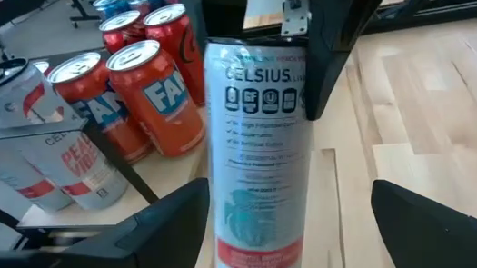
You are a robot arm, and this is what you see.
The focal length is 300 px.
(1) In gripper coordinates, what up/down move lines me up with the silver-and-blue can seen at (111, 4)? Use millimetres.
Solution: Move 94 mm up.
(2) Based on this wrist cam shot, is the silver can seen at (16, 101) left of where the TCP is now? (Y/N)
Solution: Y
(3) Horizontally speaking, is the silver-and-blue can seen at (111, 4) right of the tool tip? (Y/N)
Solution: N
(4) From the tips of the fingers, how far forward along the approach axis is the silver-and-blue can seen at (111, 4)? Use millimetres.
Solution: 351 mm more.
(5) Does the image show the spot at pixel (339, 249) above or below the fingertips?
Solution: In the image, the spot at pixel (339, 249) is below the fingertips.
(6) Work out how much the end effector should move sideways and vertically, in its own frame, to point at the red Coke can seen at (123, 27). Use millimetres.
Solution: It's 184 mm to the left and 62 mm up in the gripper's frame.
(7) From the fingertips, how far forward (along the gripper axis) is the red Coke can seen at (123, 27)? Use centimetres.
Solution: Something like 28.5 cm.
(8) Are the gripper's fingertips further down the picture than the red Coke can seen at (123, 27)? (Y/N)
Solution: Y.
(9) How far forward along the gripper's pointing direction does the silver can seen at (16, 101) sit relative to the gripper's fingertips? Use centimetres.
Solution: Still 12.4 cm.
